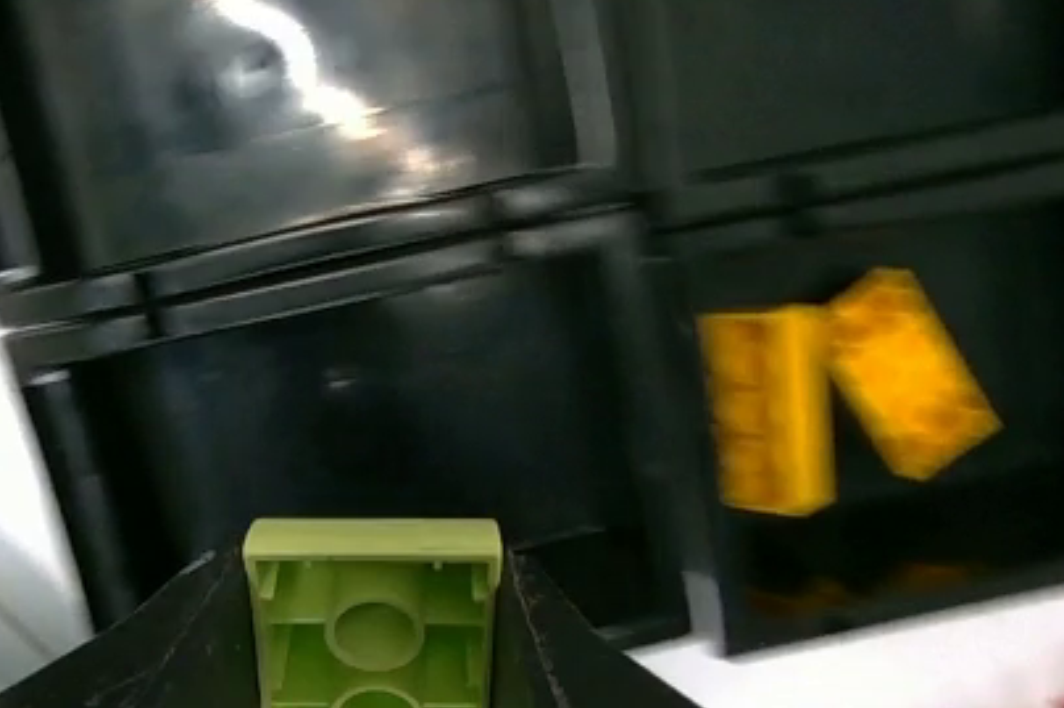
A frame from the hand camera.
If this photo were flipped vertically, which side would the orange-yellow brick near (902, 372) be on, left or right? -> right
To make the orange-yellow brick near (902, 372) as far from the camera as the small lime green plastic brick near (375, 609), which way would the orange-yellow brick near (902, 372) need to move, away from the camera or toward the camera? -> toward the camera
From the camera's angle, does the orange-yellow brick near (902, 372) head right if it's pushed away from the small lime green plastic brick near (375, 609)? -> yes
